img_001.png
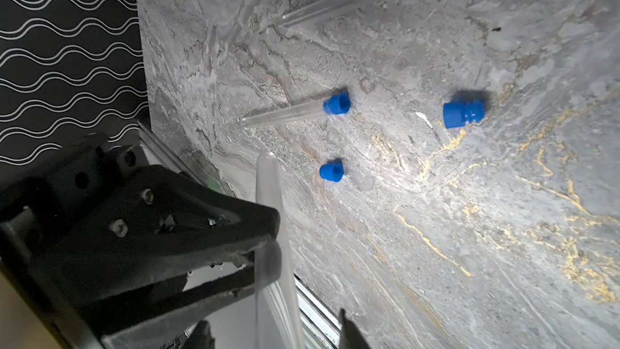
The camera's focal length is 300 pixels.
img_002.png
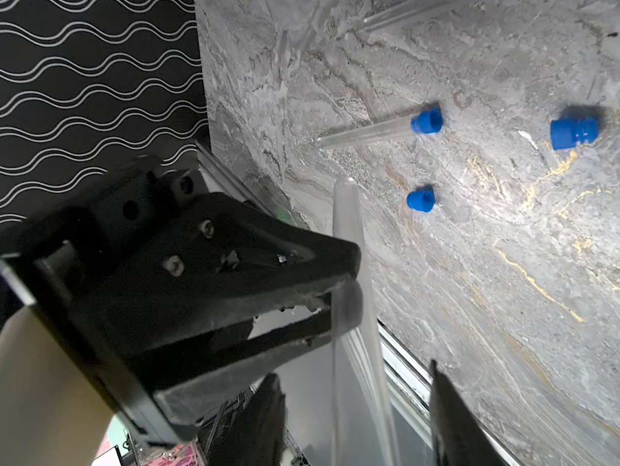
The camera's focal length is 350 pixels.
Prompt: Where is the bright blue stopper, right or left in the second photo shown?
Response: right

